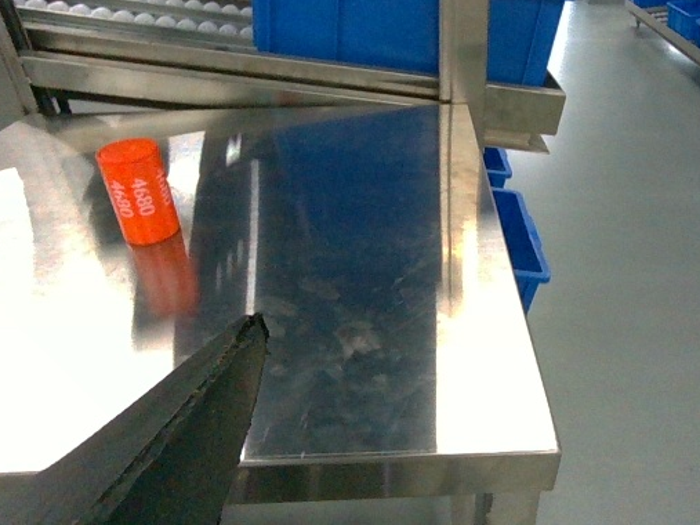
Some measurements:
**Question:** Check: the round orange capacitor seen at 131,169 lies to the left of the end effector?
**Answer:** Yes

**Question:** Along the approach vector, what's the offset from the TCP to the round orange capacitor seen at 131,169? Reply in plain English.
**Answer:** Along where the gripper points, the separation between its tips and the round orange capacitor seen at 131,169 is 32.1cm.

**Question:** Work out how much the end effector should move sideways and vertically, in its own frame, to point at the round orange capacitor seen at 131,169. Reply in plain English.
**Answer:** Aligning the claw with the round orange capacitor seen at 131,169 in the gripper frame takes 25.9cm left and 12.8cm down.

